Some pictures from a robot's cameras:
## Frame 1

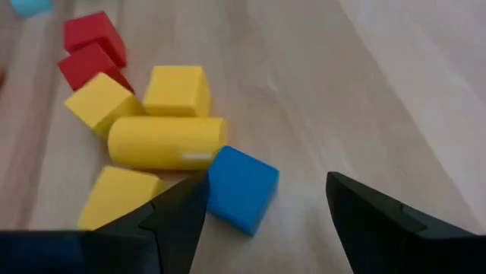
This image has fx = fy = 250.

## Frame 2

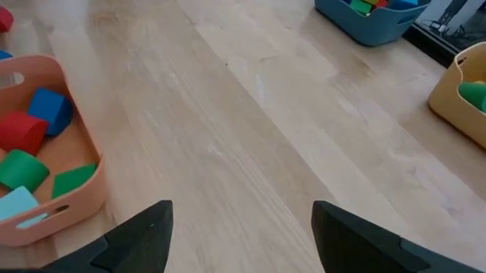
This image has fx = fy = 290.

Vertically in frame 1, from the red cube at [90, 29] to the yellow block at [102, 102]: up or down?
Down.
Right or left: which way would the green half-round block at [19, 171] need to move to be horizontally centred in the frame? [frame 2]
Right.
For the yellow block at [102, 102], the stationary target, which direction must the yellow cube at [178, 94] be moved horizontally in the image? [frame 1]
Left.
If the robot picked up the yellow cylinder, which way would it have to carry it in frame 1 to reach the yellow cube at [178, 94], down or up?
Up.
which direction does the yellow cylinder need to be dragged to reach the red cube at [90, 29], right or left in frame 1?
Left.
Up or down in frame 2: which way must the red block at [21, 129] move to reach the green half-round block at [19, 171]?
Down.
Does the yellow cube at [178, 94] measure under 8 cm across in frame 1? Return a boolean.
True
